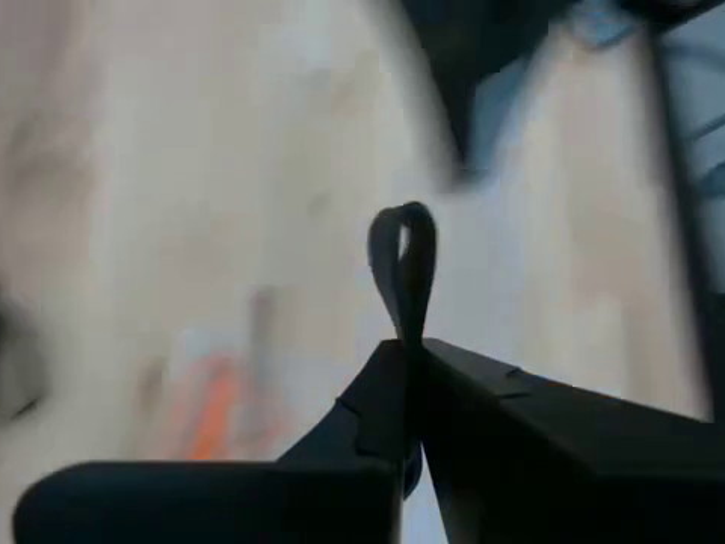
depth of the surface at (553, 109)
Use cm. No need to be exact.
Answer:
41 centimeters
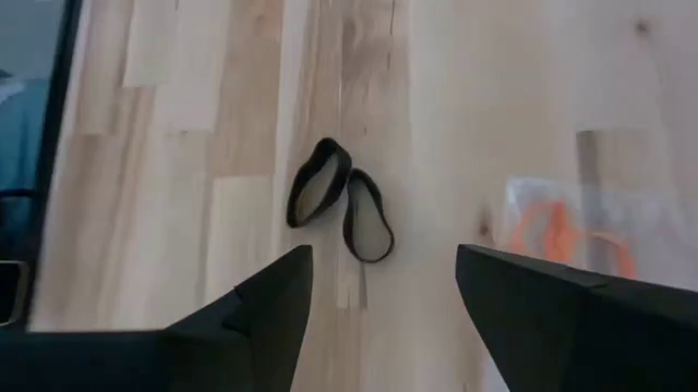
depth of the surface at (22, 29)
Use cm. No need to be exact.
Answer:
30 centimeters
